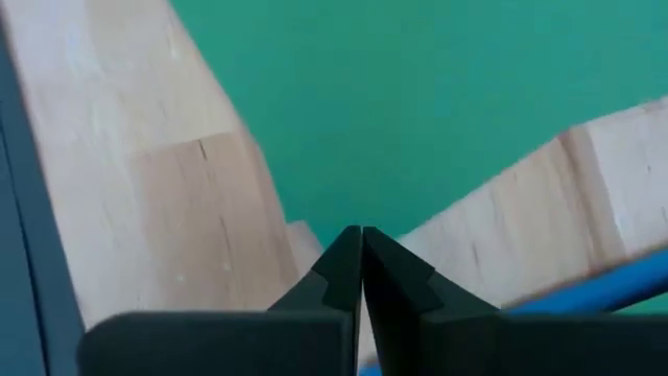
The camera is separated from the spot at pixel (637, 75) by 13.8 centimeters.
The estimated distance from the spot at pixel (637, 75) to the spot at pixel (24, 178) is 24.0 centimeters.
The spot at pixel (376, 188) lies at roughly 12.9 centimeters from the camera.
The depth of the spot at pixel (24, 178) is 12.2 centimeters.
